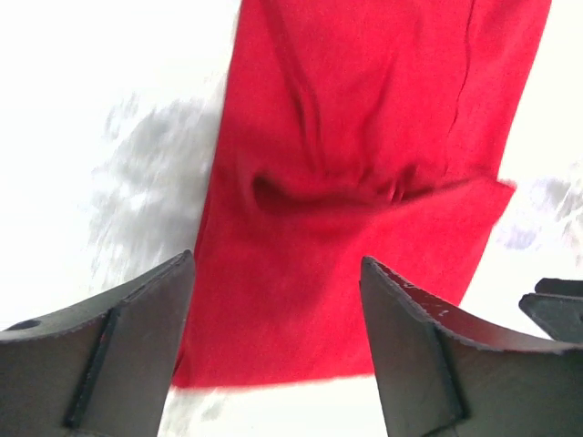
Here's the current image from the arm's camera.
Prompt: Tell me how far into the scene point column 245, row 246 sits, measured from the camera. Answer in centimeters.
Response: It's roughly 22.4 cm from the lens.

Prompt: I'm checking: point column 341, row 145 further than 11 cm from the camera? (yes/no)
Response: yes

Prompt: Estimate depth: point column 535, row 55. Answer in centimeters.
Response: 29.8 cm from the camera.

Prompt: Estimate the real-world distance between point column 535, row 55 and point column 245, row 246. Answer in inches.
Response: Roughly 11.5 in in a straight line.

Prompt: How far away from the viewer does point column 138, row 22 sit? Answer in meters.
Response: Close to 0.177 m.

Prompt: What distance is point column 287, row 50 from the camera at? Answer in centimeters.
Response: Somewhere near 21.1 cm.

